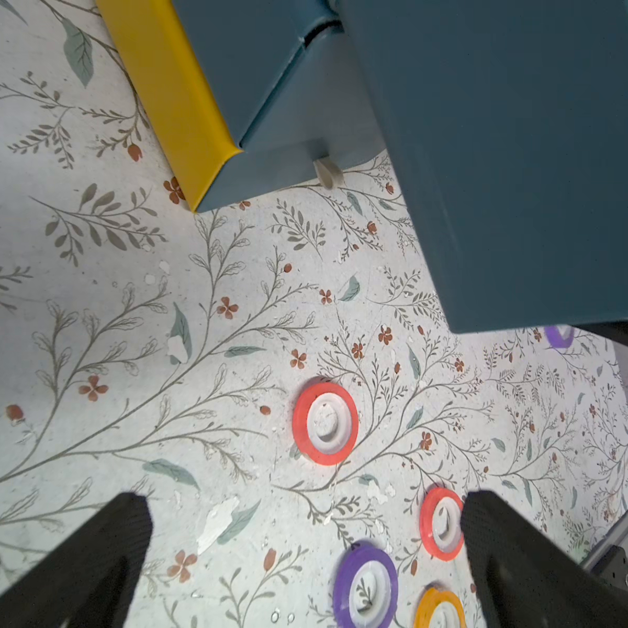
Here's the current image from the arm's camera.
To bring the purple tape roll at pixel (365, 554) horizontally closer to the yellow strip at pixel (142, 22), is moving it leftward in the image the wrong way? no
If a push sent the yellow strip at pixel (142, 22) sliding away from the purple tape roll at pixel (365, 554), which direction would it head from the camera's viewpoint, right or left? left
